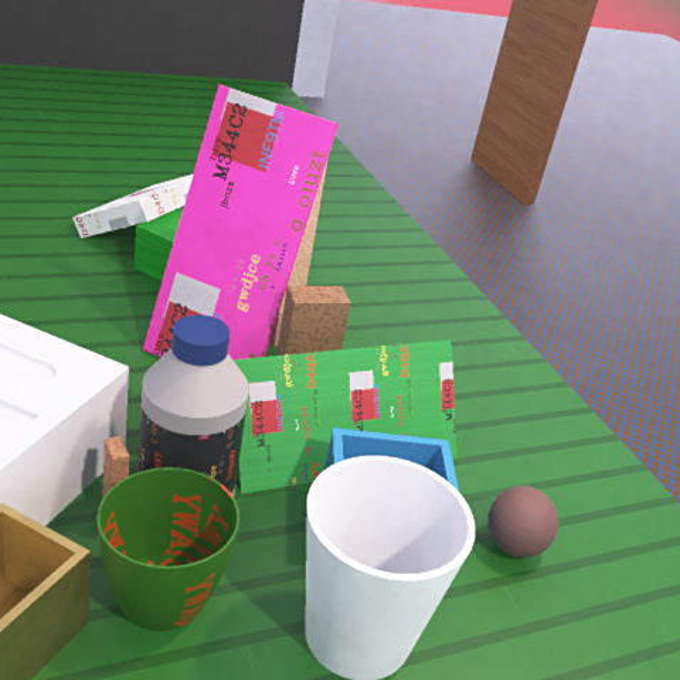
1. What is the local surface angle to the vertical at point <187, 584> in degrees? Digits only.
7
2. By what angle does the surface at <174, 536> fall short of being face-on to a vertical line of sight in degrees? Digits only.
75
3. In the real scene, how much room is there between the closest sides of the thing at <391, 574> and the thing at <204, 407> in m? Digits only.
0.068
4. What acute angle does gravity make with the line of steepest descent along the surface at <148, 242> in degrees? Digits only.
0
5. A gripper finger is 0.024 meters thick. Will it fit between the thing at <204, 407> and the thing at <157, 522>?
No.
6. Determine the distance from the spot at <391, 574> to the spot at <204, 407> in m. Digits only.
0.140
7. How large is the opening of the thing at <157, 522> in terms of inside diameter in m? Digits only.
0.066
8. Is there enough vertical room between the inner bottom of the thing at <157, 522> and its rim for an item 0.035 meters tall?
Yes.
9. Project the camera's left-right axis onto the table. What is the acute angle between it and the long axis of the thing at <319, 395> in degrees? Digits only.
23
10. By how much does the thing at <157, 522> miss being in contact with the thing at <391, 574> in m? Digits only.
0.034
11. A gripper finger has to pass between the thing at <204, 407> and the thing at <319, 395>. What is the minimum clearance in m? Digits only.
0.004
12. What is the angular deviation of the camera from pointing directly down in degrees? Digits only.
58
